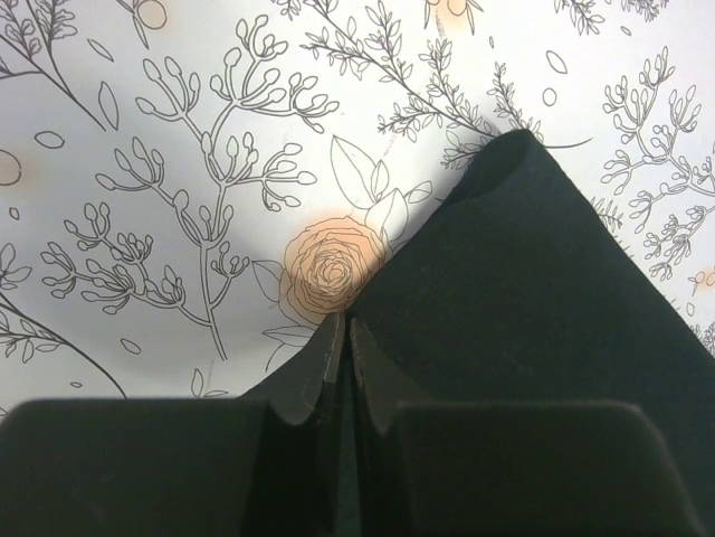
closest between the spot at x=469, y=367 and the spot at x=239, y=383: spot at x=239, y=383
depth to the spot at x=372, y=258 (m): 0.151
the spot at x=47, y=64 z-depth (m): 0.106
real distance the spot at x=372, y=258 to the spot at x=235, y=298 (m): 0.047
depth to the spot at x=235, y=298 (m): 0.140
